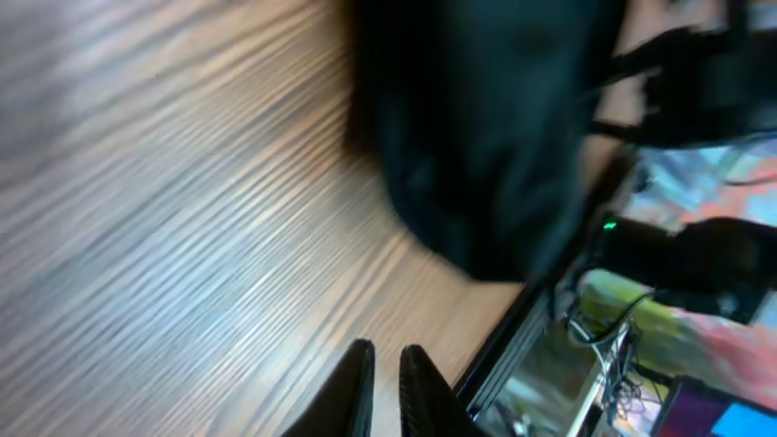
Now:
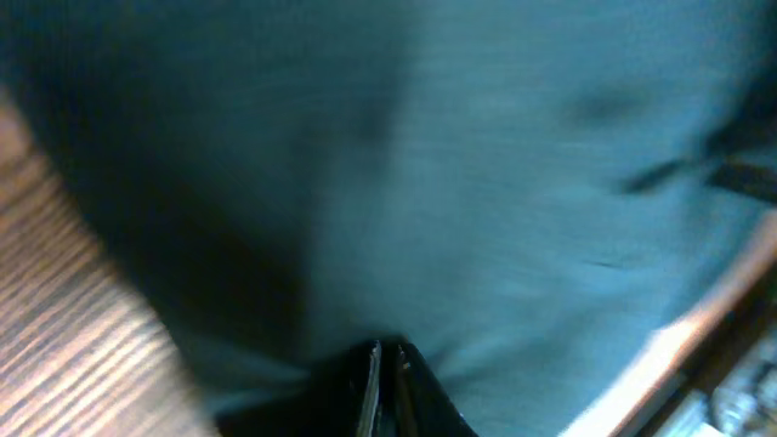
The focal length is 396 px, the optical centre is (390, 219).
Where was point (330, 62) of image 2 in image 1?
out of view
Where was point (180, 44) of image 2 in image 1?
out of view
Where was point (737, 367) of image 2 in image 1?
[578, 271]
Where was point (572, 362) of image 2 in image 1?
hidden
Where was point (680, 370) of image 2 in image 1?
[547, 276]
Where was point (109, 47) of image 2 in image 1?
out of view
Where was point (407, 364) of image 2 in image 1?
on the gripper
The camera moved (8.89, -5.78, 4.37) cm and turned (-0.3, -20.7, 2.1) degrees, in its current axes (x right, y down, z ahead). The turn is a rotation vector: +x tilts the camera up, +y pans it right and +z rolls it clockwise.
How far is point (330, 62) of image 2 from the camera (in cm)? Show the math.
Match in image 1: out of view, so can't triangulate
Depth by eye ≈ 10.3 cm
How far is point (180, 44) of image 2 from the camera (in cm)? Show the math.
Match in image 1: out of view, so can't triangulate
Depth by eye ≈ 8.7 cm
